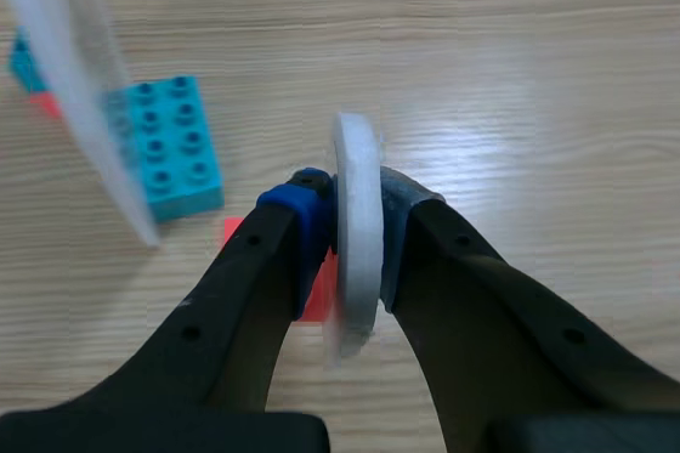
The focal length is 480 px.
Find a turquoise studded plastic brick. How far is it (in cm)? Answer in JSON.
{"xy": [169, 148], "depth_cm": 20.4}
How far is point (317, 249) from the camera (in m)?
0.14
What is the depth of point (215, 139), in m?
0.24
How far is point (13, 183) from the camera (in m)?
0.22
